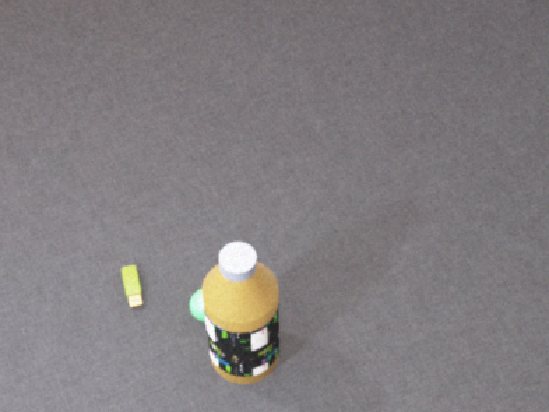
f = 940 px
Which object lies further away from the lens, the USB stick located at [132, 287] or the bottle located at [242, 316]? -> The farther one is the USB stick.
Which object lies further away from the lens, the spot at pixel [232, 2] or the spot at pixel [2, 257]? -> The farther one is the spot at pixel [232, 2].
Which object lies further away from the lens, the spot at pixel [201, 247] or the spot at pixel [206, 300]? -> The farther one is the spot at pixel [201, 247].
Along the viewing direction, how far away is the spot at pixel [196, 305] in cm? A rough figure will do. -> Maybe 89cm.
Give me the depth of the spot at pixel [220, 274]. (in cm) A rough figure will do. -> It's 77cm away.
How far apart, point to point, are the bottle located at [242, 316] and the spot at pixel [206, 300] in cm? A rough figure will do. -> Approximately 4cm.
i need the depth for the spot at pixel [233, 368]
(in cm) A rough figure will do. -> The spot at pixel [233, 368] sits about 84cm away.
